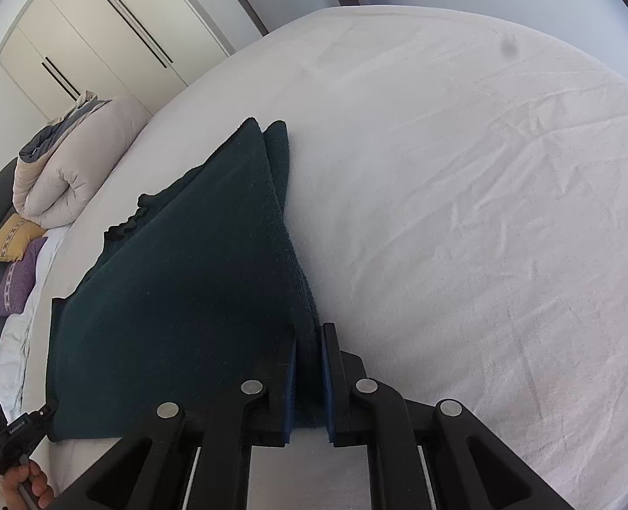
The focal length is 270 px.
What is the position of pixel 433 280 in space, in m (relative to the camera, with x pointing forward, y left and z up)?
(0.120, -0.056, -0.012)

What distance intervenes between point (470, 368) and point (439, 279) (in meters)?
0.045

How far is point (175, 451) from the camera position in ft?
0.167

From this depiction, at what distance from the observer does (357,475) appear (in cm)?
8.6

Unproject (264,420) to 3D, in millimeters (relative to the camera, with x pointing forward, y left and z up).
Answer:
(66, 14, -46)

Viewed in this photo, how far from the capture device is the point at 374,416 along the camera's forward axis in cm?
6.4

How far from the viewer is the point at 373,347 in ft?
0.378

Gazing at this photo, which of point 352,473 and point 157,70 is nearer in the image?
point 352,473

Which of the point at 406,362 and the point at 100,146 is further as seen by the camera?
the point at 100,146

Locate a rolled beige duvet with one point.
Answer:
[76, 164]

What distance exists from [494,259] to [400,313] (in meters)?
0.054

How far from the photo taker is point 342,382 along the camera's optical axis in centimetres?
8.1

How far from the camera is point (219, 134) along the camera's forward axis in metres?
0.421

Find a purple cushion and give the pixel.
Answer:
(16,283)

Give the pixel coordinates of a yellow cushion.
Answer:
[12,243]

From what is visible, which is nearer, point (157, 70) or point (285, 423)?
point (285, 423)

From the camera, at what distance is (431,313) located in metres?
0.111

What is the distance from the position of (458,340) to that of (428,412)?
4.2 centimetres

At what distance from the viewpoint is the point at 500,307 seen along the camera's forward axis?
96 mm

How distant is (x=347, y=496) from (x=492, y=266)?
0.398 feet

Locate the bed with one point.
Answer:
[493, 199]
